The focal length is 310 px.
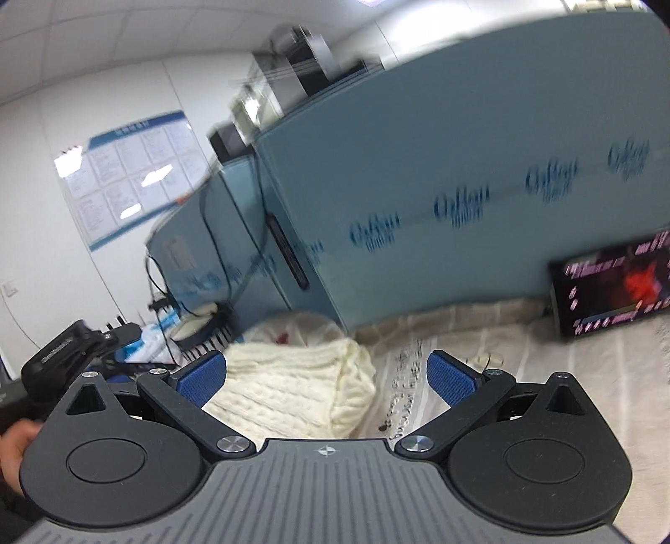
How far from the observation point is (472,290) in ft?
0.884

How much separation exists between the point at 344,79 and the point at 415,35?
11.922ft

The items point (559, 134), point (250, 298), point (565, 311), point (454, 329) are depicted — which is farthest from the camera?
point (250, 298)

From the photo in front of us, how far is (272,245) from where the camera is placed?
39.5cm

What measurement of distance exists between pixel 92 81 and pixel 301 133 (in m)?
2.419

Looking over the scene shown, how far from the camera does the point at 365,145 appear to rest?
253 mm

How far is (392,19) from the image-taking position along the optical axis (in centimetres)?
264.4

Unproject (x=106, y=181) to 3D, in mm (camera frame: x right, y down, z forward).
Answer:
(-1433, -643, 1617)

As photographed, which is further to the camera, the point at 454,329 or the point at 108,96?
the point at 108,96

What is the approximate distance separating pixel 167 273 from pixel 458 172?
2.096 ft

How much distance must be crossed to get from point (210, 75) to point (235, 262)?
2.689 metres

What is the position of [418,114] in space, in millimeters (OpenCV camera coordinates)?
(76, -133, 220)

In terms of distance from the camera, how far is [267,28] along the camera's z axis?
2200 millimetres

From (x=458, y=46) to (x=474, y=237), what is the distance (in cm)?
16.2

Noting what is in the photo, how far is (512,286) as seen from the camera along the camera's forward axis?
9.76 inches

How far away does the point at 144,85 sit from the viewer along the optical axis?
177.8 cm

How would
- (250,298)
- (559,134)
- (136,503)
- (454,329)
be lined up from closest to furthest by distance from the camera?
(136,503), (559,134), (454,329), (250,298)

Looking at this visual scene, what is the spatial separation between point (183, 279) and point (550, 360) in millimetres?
646

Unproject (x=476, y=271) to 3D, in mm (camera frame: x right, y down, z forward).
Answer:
(137, -7, 260)

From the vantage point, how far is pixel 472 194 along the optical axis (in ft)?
0.758

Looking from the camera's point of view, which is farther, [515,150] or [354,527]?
[515,150]

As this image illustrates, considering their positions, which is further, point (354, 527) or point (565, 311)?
point (565, 311)

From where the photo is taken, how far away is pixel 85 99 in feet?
4.700
